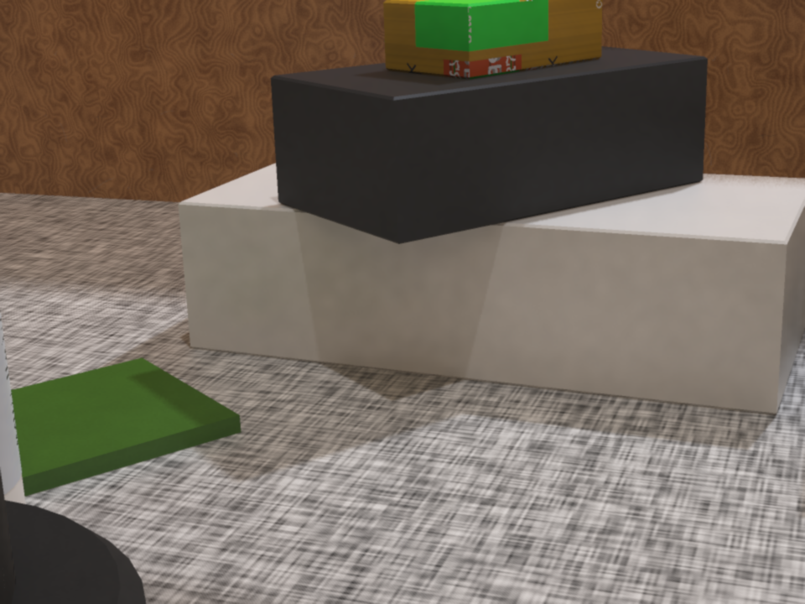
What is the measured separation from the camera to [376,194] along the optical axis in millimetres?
364

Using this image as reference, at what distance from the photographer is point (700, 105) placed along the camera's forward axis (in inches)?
16.38

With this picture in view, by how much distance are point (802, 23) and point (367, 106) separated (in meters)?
0.255

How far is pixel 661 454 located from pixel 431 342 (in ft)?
0.292

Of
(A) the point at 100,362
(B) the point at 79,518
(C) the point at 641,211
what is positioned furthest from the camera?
(A) the point at 100,362

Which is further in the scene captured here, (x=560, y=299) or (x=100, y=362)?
(x=100, y=362)

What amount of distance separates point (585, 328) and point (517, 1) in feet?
0.331

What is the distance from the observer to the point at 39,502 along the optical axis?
326 mm

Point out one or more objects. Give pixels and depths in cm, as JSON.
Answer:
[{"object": "box", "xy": [519, 291], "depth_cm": 38.4}]

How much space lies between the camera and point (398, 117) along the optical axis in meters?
0.349

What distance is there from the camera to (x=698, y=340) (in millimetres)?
367

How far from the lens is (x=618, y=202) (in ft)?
1.315

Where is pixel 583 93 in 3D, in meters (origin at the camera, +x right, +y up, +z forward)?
(0.055, 0.063, 0.386)

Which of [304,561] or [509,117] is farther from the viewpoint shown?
[509,117]

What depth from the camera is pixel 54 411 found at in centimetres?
37.2

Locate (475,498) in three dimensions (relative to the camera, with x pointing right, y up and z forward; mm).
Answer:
(19, -50, 320)

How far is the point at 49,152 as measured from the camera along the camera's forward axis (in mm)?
679

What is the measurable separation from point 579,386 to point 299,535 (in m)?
0.117
